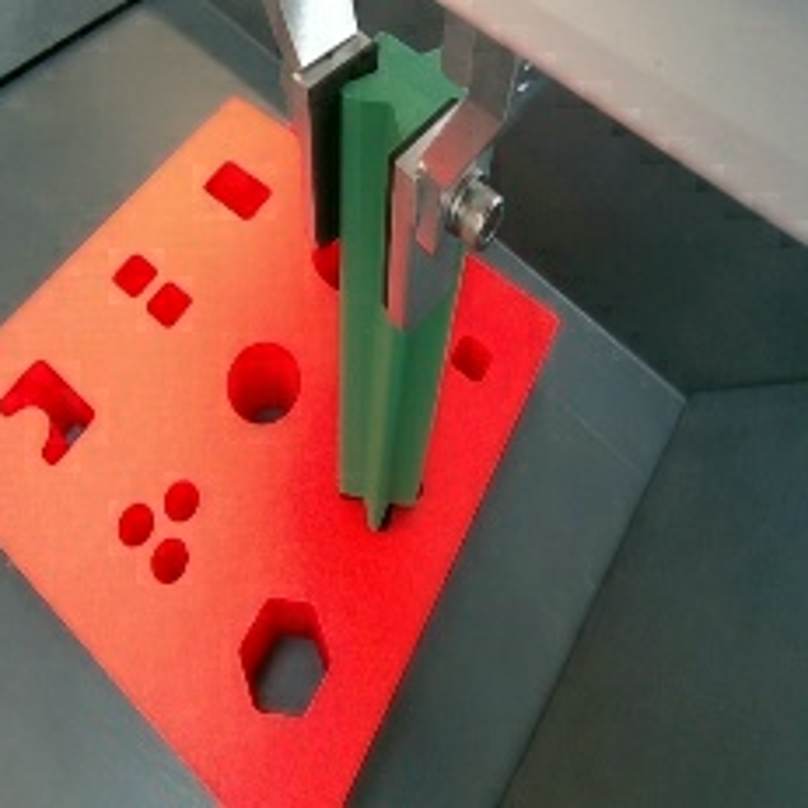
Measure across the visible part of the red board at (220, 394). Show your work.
Physical span ~ 22.7 cm
Endpoints: (77, 253), (433, 604)
Apparent span = sqrt((433 - 77)**2 + (604 - 253)**2) = 500 px
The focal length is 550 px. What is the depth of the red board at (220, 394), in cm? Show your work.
Distance = focal length * physical span / apparent span = 550 * 22.7 / 500 = 25.0 cm
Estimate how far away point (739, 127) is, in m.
0.060
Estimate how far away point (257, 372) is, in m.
0.286
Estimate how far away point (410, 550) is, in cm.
23.6
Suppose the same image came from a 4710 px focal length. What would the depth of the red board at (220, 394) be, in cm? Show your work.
Distance = focal length * physical span / apparent span = 4710 * 22.7 / 500 = 213.8 cm
